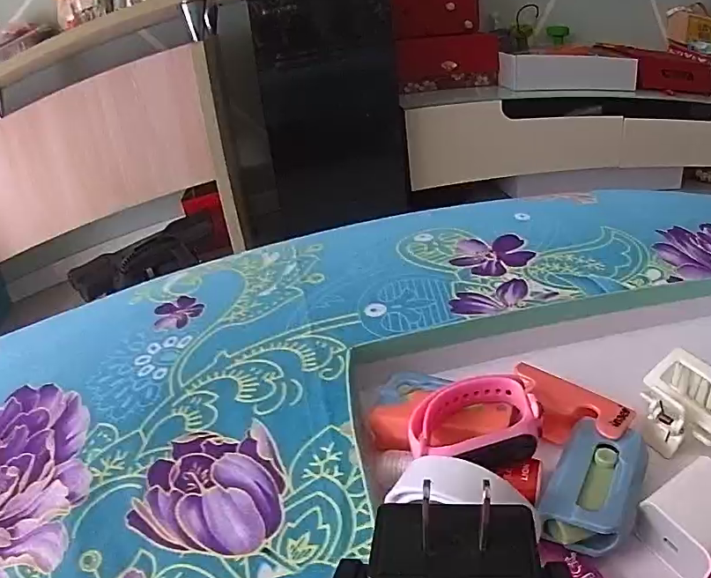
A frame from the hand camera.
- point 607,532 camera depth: 172 millimetres
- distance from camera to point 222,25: 1334 millimetres
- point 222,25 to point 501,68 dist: 777 millimetres
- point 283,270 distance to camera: 437 millimetres
